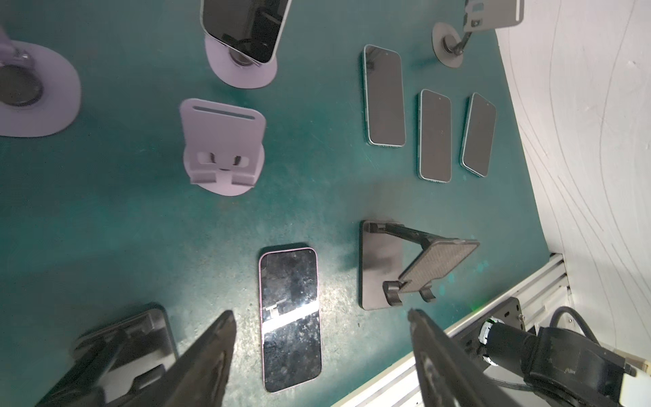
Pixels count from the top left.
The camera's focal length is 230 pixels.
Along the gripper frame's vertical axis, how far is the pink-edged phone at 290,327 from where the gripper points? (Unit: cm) down by 16.7 cm
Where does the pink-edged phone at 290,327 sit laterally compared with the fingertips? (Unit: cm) left by 3.8 cm
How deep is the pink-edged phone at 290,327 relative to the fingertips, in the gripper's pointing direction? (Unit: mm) 115 mm
